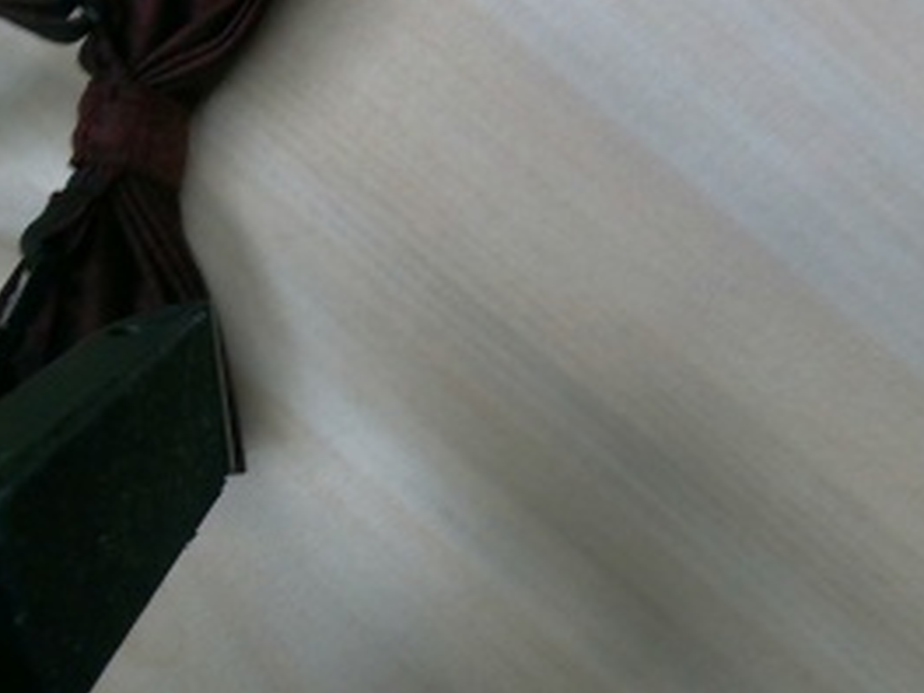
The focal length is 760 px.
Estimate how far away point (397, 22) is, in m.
0.149
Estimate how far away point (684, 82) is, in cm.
14.8
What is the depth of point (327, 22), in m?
0.149
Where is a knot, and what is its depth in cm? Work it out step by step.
Pixel: (134, 120)
Edge pixels: (125, 169), (142, 90)
Size in the image = √((142 - 125)² + (169 - 90)²) = 81 px
Actual size ≈ 1.4 cm
Depth = focal length × actual size / size in the image = 760 × 1.4 / 81 = 13.1 cm
